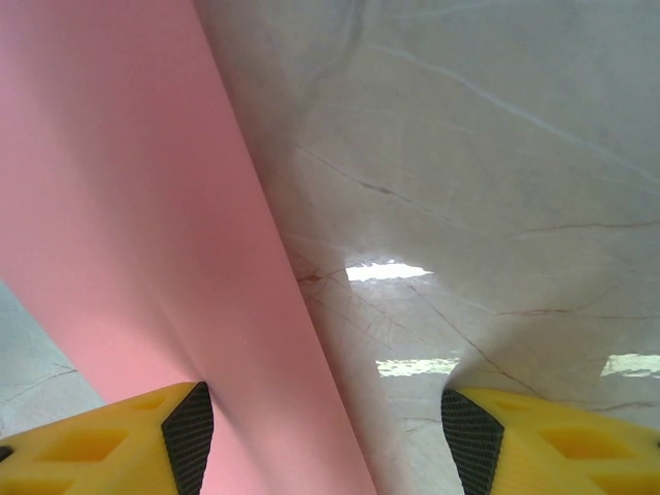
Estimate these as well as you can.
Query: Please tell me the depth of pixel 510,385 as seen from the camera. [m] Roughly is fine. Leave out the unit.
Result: 0.08
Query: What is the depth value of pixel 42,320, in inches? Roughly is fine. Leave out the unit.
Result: 5
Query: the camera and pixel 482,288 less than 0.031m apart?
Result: no
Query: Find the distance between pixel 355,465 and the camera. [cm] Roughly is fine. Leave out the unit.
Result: 11
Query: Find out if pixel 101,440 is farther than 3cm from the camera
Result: yes
